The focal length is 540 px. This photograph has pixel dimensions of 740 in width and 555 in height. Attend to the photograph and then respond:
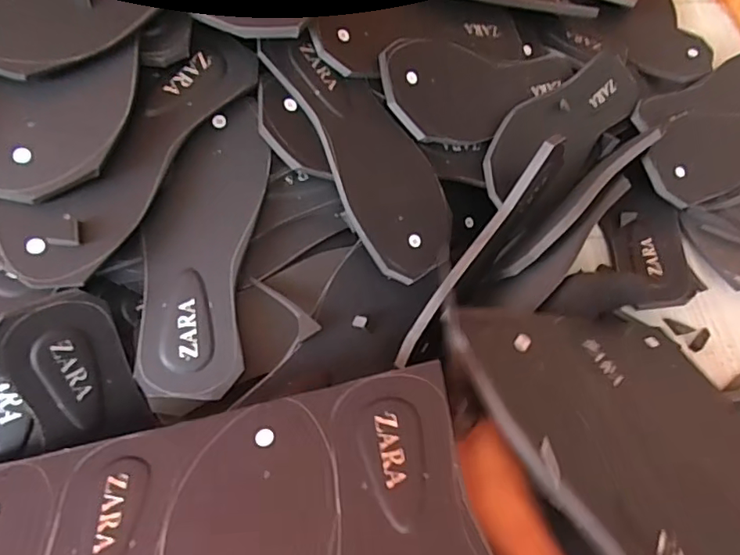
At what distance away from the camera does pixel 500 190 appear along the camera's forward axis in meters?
0.516

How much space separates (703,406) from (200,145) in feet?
1.534

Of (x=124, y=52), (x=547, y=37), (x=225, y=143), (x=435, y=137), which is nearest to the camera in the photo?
(x=124, y=52)

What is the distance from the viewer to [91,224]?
15.58 inches

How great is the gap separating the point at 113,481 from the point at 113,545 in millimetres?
40

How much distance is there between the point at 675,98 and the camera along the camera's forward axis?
2.068ft

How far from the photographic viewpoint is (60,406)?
1.254 feet

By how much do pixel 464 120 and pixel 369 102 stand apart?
0.333ft

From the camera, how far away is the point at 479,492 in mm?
327

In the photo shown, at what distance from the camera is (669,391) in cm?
44.0

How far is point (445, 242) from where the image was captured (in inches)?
19.06

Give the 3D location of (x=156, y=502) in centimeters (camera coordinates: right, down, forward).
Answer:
(-12.9, 13.5, 32.3)

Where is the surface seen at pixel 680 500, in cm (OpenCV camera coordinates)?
(19.5, 14.1, 33.9)

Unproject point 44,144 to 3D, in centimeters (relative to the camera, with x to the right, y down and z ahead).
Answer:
(-23.5, -9.6, 38.9)

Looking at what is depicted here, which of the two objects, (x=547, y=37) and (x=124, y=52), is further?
(x=547, y=37)

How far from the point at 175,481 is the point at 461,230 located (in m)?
0.366

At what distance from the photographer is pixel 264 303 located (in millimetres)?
456

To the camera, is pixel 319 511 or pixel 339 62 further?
pixel 339 62

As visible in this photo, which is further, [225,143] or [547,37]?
[547,37]

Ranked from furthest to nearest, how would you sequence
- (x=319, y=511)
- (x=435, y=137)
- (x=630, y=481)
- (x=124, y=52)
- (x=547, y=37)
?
(x=547, y=37)
(x=435, y=137)
(x=124, y=52)
(x=630, y=481)
(x=319, y=511)

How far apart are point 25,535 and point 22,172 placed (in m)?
0.240

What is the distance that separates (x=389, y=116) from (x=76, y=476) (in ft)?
1.225

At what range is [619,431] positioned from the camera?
375 millimetres
